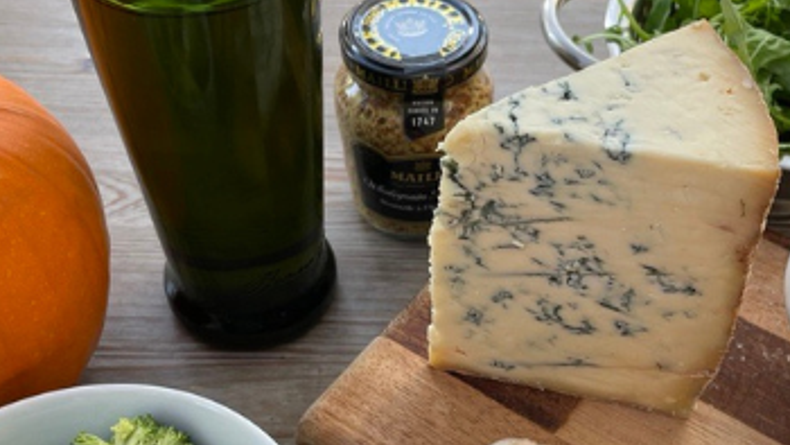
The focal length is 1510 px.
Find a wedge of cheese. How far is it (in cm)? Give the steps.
Pixel: (606, 227)
Edges: (484, 376), (736, 59)
Size in pixels = sqrt((736 - 484)**2 + (376 - 59)**2) = 405 px
Physical size ~ 14.7 cm
Depth = focal length * physical size / size in pixels = 1510 * 14.7 / 405 = 54.8 cm
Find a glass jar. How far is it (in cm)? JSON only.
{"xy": [407, 100], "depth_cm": 61.5}
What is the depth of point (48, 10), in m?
0.777
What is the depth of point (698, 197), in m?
0.525
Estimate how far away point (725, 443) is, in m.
0.588
